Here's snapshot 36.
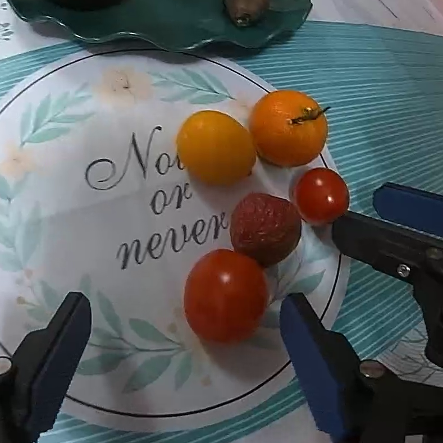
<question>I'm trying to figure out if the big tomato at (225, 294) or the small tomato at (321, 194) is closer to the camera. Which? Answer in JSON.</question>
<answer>{"result": "big tomato"}</answer>
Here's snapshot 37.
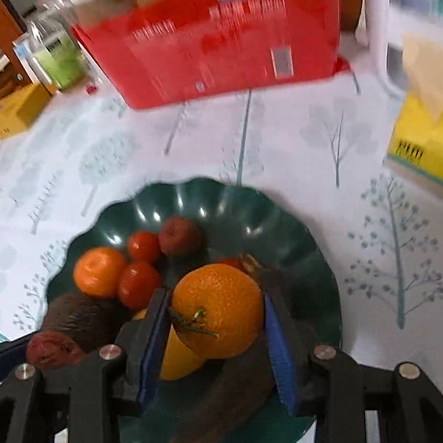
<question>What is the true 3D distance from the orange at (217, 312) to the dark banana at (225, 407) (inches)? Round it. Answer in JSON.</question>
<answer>{"result_in": 3}</answer>
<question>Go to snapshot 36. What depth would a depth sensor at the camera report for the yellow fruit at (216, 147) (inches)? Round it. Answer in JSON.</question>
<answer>{"result_in": 6}</answer>
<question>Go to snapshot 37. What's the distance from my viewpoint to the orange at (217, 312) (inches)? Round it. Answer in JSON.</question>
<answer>{"result_in": 4}</answer>
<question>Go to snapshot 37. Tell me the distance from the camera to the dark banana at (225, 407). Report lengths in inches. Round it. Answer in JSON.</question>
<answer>{"result_in": 6}</answer>
